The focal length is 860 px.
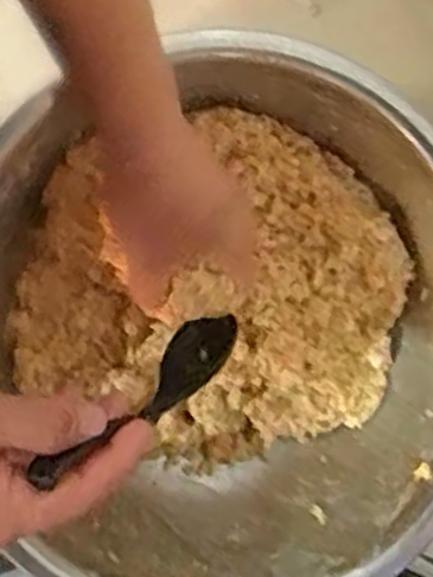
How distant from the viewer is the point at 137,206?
1.519ft

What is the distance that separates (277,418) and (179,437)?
0.07 meters

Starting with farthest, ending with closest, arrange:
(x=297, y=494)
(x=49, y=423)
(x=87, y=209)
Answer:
(x=297, y=494), (x=87, y=209), (x=49, y=423)

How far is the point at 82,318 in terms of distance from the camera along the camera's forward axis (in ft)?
1.96

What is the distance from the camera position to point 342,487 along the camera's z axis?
64.2cm

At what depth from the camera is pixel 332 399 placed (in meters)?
0.64

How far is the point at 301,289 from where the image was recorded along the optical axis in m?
0.62

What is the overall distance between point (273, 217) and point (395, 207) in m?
0.09

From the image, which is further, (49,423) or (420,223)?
(420,223)

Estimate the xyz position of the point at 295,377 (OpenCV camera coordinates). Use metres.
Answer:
(0.051, 0.057, 0.592)

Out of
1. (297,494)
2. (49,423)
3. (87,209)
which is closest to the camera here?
(49,423)

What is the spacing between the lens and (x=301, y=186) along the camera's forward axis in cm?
61.5

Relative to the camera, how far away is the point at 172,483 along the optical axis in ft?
2.15

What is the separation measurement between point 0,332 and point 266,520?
229 millimetres

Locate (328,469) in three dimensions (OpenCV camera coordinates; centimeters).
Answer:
(7.9, 12.9, 65.9)

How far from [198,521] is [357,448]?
0.419 feet

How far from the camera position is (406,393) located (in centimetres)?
65.5

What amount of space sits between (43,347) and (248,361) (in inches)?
5.56

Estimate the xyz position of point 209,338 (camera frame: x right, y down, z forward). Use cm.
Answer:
(-0.5, 2.8, 50.9)

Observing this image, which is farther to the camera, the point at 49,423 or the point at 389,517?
the point at 389,517

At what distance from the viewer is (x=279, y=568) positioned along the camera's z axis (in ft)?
1.97

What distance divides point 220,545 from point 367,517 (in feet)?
0.33

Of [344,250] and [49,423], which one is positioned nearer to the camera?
[49,423]
